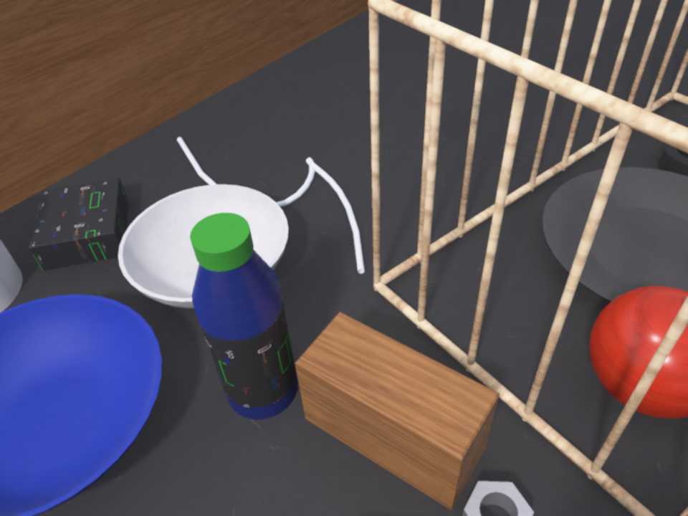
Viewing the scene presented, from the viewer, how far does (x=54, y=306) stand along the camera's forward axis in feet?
1.343

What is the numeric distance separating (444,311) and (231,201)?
0.202 metres

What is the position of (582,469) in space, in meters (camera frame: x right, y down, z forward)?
(0.139, 0.124, 0.341)

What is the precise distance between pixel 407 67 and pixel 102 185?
37.7 cm

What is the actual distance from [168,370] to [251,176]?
221 millimetres

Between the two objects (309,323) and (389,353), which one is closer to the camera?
(389,353)

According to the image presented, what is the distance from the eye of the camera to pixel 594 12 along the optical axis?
77.6cm

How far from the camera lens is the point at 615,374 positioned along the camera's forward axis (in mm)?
341

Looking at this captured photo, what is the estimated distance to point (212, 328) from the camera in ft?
1.031

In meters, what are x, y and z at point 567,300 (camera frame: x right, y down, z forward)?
(0.109, 0.021, 0.285)

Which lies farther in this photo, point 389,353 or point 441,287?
point 441,287

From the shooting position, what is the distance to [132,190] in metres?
0.555

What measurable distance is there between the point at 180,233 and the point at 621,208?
1.230 feet

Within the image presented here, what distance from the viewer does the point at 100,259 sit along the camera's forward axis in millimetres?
488

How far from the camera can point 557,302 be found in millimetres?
435

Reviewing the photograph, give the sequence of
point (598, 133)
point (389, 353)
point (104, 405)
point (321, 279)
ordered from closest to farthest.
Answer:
point (389, 353), point (104, 405), point (321, 279), point (598, 133)

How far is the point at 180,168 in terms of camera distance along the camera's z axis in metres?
0.576
